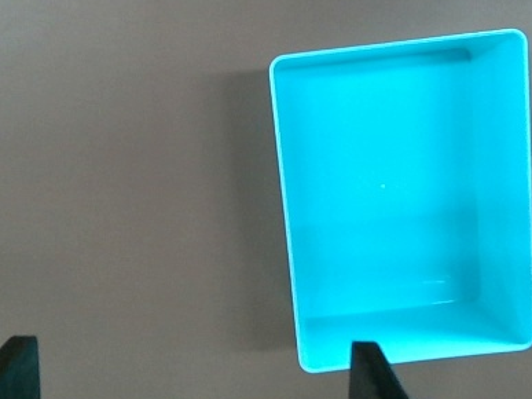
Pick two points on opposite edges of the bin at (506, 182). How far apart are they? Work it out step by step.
Real span ≈ 25.6 cm
Edges: (284, 214), (530, 189)
Apparent span = sqrt((530 - 284)^2 + (214 - 189)^2) = 247 px
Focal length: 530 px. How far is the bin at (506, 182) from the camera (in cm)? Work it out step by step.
Depth = focal length * real span / apparent span = 530 * 25.6 / 247 = 54.9 cm
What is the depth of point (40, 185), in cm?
61.5
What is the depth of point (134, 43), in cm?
59.1
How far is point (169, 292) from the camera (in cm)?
63.4
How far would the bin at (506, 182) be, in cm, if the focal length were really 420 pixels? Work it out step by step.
Depth = focal length * real span / apparent span = 420 * 25.6 / 247 = 43.5 cm
